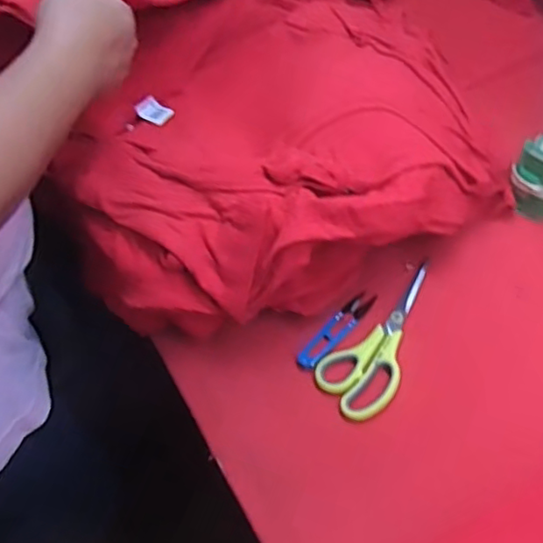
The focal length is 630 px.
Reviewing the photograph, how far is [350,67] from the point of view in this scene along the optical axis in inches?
27.43

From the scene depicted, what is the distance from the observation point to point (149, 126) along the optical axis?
0.740 meters

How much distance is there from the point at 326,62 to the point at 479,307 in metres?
0.325

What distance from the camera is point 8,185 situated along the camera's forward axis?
1.478ft

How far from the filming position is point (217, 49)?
0.785 meters

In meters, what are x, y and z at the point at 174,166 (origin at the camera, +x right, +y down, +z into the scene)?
(-0.094, -0.102, 0.648)

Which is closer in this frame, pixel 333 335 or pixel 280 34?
pixel 333 335

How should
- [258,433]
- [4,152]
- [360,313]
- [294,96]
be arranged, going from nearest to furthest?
[4,152]
[258,433]
[360,313]
[294,96]

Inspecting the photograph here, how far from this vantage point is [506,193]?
2.074 ft

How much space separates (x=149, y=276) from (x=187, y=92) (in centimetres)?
28.4

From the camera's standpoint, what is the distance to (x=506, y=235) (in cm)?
62.4

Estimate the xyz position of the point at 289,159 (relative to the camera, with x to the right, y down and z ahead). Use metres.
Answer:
(0.018, -0.101, 0.586)

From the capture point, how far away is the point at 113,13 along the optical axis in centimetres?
57.0

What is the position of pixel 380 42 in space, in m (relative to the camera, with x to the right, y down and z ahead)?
(0.125, -0.258, 0.723)

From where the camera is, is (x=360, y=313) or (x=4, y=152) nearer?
(x=4, y=152)

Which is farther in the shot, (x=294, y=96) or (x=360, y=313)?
(x=294, y=96)

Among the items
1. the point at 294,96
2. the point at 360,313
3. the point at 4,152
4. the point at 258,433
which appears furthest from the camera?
the point at 294,96

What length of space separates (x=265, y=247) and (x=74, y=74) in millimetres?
199

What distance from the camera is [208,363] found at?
0.576m

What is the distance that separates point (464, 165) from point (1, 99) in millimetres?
396

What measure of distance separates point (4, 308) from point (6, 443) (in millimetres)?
124

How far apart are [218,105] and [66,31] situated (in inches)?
9.14

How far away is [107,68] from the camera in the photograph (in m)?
0.561
